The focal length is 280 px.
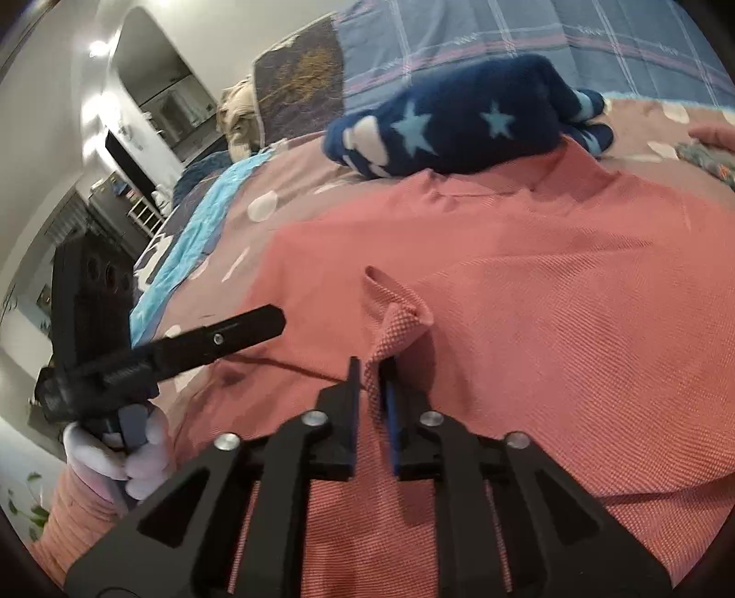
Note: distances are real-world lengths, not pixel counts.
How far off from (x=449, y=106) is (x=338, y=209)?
6.00 inches

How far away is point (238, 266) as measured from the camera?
0.341 m

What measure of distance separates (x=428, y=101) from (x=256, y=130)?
115.0 cm

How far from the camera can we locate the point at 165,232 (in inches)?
27.03

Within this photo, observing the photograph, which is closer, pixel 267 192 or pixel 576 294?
pixel 576 294

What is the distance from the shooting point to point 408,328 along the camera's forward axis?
10.9 cm

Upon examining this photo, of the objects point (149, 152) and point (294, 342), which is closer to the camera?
point (294, 342)

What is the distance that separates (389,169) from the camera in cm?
28.9

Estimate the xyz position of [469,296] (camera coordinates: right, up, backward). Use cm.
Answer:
(5.2, -0.2, -13.9)

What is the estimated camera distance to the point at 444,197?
0.203 meters

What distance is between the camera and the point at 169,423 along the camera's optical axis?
0.202m

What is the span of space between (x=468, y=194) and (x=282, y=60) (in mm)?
1149

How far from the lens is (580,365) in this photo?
91 millimetres

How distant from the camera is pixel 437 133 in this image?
19.8 centimetres

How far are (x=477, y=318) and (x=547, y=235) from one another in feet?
0.217

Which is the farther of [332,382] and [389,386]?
[332,382]

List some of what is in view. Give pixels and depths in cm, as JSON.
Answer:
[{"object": "turquoise blanket", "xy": [202, 221], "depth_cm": 58.0}]

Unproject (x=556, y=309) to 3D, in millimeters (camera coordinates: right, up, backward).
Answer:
(89, -8, -112)
